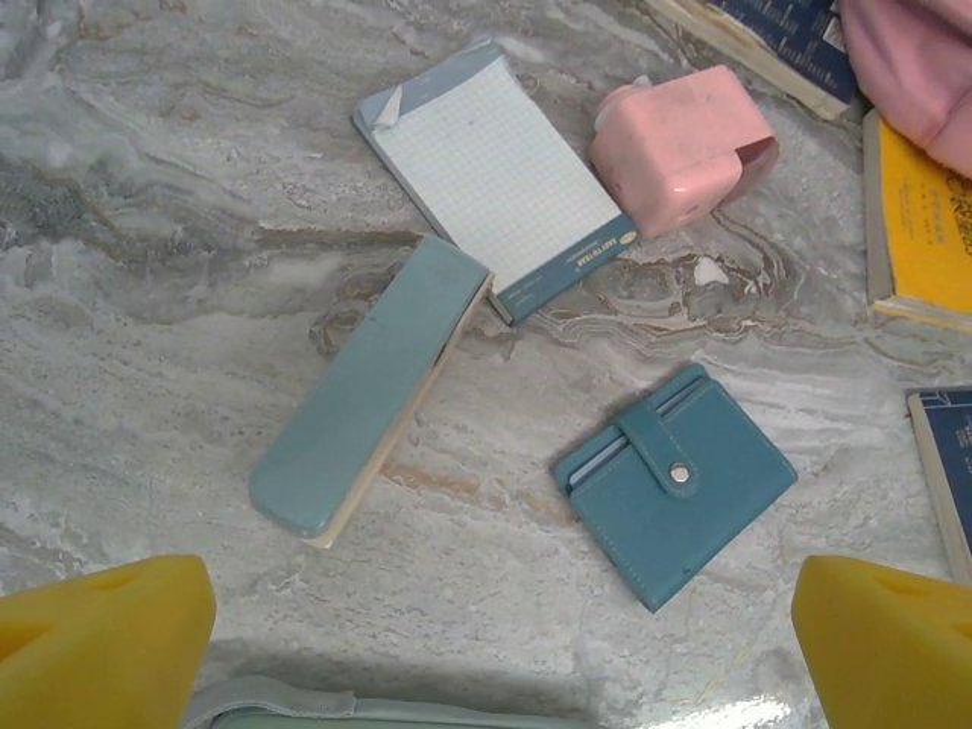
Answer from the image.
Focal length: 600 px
Query: In standard image pixel coordinates, would the check x(the blue snap wallet) < x(the grid notepad) pass?
Result: no
Query: Is it wrong to say that the grid notepad sits right of the blue snap wallet from the camera's point of view?
Result: yes
Query: Moving your eyes downward from the top of the picture, which do you hit first: the grid notepad or the blue snap wallet?
Result: the grid notepad
Query: Dragging the small pink box at (679, 145) to the right in the image: toward the centre or away from the centre?
Result: away from the centre
